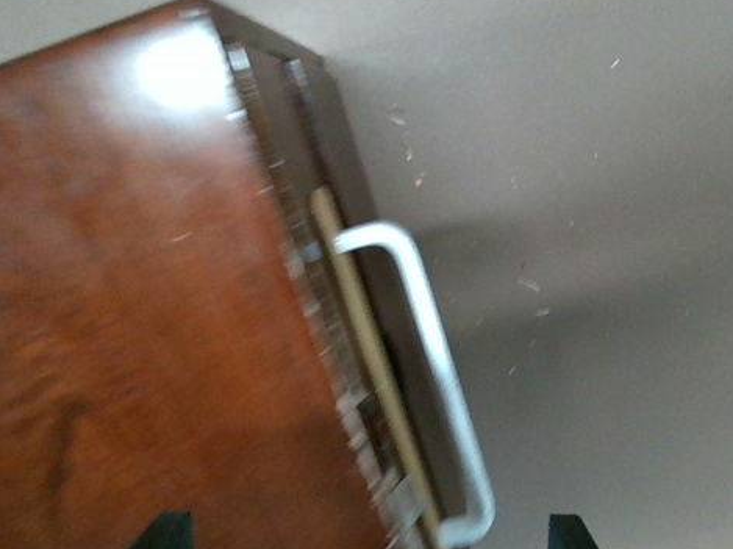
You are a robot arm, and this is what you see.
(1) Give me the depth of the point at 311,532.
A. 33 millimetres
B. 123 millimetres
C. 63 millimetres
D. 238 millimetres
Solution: D
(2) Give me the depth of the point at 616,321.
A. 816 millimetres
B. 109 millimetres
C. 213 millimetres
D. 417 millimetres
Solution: D
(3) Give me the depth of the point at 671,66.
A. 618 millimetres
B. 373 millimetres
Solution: B
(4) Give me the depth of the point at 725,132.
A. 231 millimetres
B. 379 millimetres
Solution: B
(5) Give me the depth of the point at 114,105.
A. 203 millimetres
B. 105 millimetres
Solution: A
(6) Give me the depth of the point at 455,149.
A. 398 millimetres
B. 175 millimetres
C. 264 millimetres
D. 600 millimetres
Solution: A
